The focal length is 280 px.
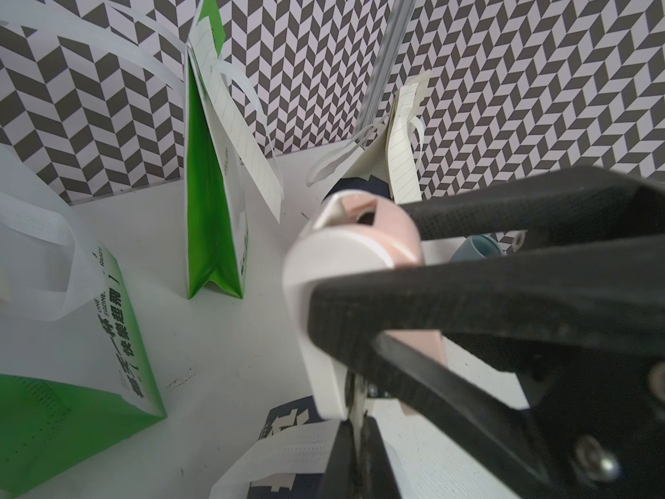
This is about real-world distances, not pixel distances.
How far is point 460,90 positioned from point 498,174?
0.18m

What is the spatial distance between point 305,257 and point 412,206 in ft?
0.14

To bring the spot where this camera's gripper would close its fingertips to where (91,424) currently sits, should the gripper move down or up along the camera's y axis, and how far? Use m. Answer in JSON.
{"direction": "down", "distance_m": 0.072}

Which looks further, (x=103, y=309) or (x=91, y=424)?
(x=103, y=309)

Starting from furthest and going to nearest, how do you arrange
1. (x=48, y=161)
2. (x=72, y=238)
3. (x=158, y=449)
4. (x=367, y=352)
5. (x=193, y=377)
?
1. (x=48, y=161)
2. (x=193, y=377)
3. (x=158, y=449)
4. (x=72, y=238)
5. (x=367, y=352)

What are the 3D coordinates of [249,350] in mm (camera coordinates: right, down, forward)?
(-101, 119, 343)

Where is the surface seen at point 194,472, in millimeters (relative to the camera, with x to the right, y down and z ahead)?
(-131, 199, 257)

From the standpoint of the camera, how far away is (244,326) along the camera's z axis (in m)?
0.36

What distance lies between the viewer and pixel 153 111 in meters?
0.42

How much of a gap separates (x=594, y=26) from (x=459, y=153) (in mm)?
260

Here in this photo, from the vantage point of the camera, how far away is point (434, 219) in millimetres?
84

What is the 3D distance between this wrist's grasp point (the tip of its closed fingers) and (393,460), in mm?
283

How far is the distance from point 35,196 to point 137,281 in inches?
6.06

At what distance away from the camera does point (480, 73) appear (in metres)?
0.56

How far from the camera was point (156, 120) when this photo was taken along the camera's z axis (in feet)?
1.40

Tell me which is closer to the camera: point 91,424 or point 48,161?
point 91,424

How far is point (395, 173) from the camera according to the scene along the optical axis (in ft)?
0.94

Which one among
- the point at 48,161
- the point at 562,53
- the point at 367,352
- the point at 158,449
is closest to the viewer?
the point at 367,352

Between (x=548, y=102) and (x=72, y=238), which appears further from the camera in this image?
(x=548, y=102)

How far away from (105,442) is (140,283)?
170mm

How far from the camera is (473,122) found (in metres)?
0.60

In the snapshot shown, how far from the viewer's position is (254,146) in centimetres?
27.9

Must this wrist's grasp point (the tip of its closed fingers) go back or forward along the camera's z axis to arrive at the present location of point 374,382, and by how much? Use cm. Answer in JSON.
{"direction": "back", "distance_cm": 2.9}

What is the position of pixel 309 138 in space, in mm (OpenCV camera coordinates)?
(-48, -237, 664)

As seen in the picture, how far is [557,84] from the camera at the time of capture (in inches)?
19.05

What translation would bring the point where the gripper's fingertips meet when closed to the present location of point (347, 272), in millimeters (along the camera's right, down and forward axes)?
(-1, -52, -34)

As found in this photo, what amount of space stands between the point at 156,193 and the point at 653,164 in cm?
79.2
